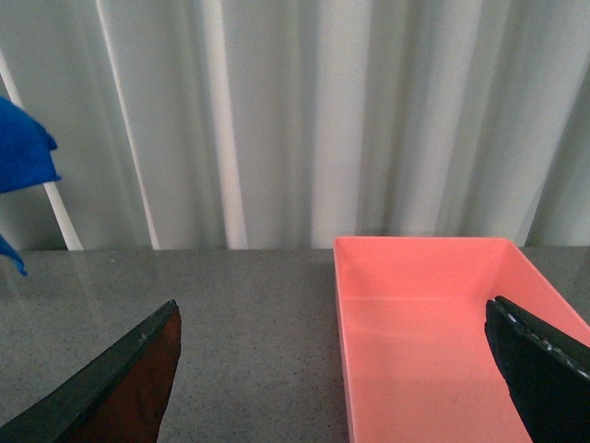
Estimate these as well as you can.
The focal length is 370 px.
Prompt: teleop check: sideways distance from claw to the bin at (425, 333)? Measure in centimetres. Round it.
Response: 17 centimetres to the right.

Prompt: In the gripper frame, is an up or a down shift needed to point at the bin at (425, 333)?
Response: Down.

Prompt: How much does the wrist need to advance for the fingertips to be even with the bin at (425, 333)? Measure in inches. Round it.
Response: 11 inches.

